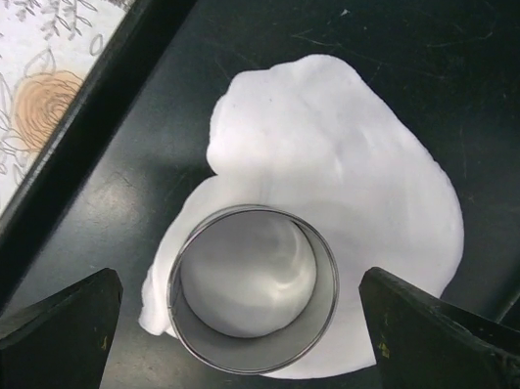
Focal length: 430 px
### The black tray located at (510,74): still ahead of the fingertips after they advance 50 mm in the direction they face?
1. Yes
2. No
1.

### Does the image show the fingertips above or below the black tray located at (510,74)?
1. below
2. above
1.

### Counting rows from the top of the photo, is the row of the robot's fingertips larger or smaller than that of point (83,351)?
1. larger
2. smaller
2.

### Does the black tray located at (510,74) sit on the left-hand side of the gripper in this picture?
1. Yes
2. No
2.

